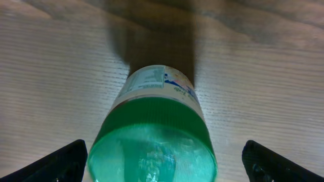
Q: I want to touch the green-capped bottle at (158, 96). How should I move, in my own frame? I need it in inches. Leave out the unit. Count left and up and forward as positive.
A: [0.1, 1.2, 0.2]
